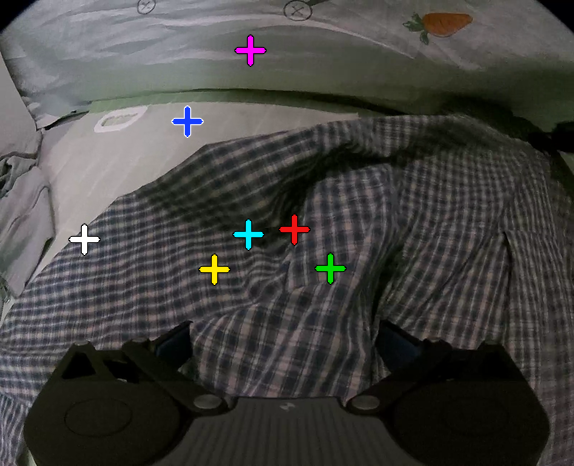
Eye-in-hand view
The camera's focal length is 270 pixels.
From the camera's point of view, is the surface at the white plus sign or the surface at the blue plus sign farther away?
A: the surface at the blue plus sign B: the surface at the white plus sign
A
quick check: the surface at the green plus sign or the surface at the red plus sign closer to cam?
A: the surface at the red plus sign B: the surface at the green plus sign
B
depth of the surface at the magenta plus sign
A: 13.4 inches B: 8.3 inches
B
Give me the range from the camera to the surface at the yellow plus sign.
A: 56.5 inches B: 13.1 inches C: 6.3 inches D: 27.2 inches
C
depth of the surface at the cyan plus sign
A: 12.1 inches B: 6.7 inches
B
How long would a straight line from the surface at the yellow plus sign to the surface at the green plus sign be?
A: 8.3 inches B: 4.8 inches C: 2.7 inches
C
